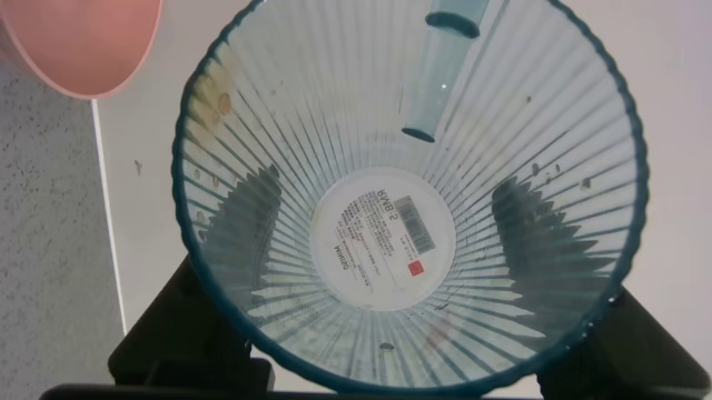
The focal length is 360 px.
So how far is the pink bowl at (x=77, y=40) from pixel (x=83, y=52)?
Approximately 0.4 inches.

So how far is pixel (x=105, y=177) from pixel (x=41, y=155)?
Approximately 4.1 inches.

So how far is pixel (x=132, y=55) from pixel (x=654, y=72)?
Approximately 16.3 inches.

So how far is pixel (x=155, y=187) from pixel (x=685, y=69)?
Approximately 20.4 inches.

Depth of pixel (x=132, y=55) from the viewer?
About 10.7 inches.

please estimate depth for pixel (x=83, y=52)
The depth is 9.9 inches.

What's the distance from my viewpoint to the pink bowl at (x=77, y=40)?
Approximately 10.0 inches.

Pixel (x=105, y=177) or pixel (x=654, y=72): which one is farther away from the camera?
Pixel (x=105, y=177) is farther.

